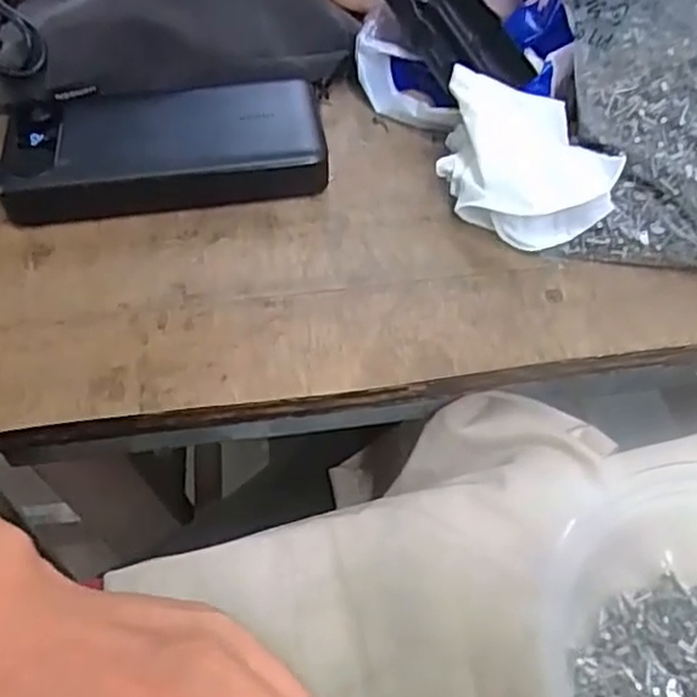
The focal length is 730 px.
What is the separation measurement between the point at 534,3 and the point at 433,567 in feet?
1.00

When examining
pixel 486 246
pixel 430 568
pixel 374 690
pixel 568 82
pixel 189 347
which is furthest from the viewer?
pixel 568 82

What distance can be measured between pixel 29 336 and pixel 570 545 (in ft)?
0.78

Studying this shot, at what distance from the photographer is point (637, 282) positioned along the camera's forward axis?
330 mm

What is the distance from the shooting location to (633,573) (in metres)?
0.27

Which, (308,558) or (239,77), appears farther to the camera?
(239,77)

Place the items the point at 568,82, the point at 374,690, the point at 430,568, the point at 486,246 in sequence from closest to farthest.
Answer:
1. the point at 374,690
2. the point at 430,568
3. the point at 486,246
4. the point at 568,82

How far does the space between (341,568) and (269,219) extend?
0.17 m

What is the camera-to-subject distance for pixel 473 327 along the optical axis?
31.0 centimetres

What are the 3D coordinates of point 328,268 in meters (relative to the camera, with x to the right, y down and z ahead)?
(-0.009, -0.037, 0.334)

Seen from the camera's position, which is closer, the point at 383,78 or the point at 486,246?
the point at 486,246

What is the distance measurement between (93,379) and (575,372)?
0.20 m

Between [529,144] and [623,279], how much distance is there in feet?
0.25

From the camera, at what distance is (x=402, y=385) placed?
0.967ft

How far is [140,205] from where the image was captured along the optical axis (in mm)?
356

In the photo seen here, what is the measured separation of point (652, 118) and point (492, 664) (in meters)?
0.23

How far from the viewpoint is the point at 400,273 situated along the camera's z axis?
327 millimetres

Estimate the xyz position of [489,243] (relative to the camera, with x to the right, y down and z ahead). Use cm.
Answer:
(6.6, -4.9, 34.1)

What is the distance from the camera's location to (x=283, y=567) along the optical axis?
0.925 feet

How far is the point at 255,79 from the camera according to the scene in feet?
1.27

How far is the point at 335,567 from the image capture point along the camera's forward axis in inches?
10.92

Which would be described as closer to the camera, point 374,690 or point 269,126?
point 374,690

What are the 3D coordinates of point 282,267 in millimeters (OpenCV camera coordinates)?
(-31, -37, 336)
